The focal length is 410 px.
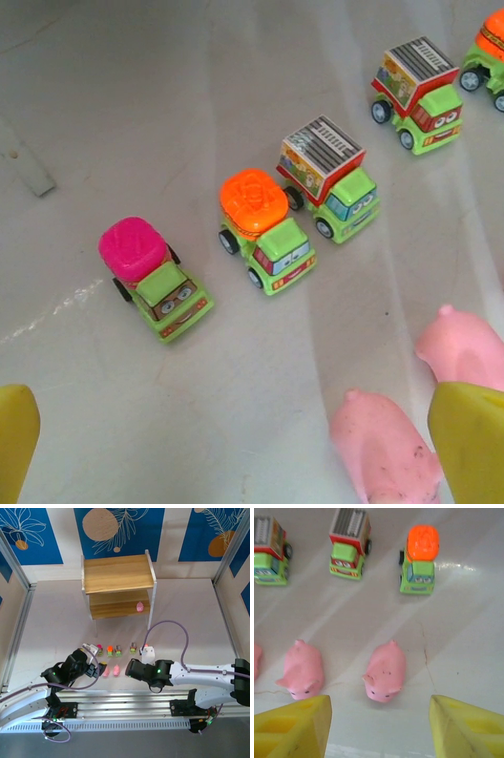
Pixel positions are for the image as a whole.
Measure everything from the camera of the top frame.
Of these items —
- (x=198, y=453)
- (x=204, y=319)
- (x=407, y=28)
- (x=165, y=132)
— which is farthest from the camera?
(x=407, y=28)

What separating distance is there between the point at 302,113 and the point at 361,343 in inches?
5.39

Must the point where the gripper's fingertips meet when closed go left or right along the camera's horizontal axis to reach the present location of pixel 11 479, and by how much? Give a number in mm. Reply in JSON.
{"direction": "left", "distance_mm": 45}

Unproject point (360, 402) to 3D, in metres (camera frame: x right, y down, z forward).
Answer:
(0.040, 0.055, 0.154)

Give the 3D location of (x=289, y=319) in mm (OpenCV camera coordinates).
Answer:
(17, 31, 191)

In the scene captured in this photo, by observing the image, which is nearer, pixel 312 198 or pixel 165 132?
pixel 312 198

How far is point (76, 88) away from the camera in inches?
9.99

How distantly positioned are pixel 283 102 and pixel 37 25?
0.616ft

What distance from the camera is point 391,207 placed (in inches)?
8.59

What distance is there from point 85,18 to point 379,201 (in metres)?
0.240

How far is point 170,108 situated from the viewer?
0.809 feet

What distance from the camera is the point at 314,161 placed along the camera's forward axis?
185mm

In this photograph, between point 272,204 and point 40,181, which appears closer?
point 272,204

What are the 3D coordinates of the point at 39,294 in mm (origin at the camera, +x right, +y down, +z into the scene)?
(-104, 21, 195)

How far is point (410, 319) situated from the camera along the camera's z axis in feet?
0.632

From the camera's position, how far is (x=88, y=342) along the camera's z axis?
185 millimetres

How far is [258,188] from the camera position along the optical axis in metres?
0.180

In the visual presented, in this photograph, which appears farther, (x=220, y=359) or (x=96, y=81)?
(x=96, y=81)

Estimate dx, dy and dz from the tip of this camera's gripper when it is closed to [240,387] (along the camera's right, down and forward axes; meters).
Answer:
(0.000, 0.023, 0.085)

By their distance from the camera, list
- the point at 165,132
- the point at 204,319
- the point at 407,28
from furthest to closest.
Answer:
1. the point at 407,28
2. the point at 165,132
3. the point at 204,319

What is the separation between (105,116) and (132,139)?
0.027 metres

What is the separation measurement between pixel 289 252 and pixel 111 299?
0.088 meters

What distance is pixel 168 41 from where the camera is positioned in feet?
0.896

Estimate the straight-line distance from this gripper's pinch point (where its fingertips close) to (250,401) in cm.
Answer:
8.7

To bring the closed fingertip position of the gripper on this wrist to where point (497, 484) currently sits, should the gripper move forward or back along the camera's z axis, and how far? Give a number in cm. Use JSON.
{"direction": "back", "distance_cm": 1.9}

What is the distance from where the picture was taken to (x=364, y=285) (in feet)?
0.654

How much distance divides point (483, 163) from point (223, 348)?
0.565ft
